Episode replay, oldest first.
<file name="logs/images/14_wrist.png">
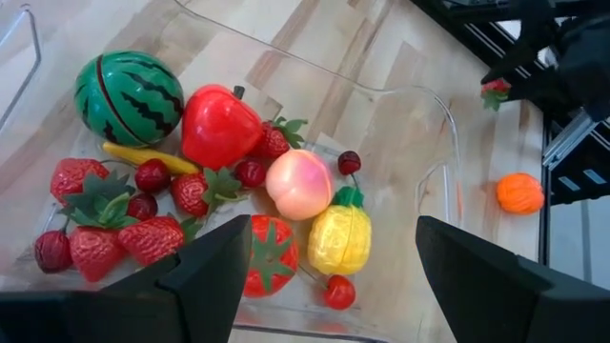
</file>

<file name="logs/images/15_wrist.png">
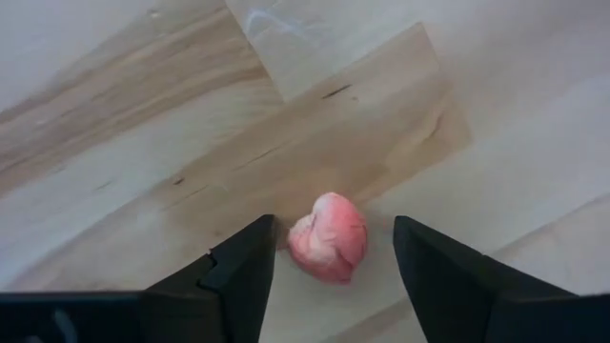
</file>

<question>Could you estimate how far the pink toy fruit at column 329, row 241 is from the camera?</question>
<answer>Depth: 0.097 meters.</answer>
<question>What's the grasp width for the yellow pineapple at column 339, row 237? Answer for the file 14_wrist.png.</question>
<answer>Around 0.047 meters, I'd say.</answer>
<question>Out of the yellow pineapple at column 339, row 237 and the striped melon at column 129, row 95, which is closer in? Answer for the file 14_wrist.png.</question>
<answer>The striped melon is the nearer one.</answer>
